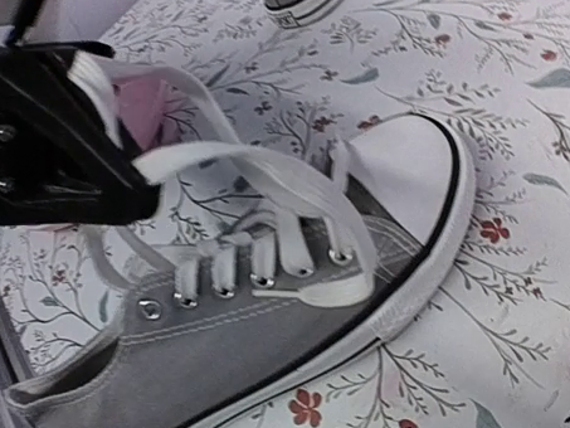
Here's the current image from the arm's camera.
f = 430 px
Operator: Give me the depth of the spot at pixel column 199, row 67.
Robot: ~39.7 centimeters.
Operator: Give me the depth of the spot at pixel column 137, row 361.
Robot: ~16.9 centimeters.
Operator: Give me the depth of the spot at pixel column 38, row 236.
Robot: ~37.4 centimeters.
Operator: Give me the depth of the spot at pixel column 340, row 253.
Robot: ~16.5 centimeters.
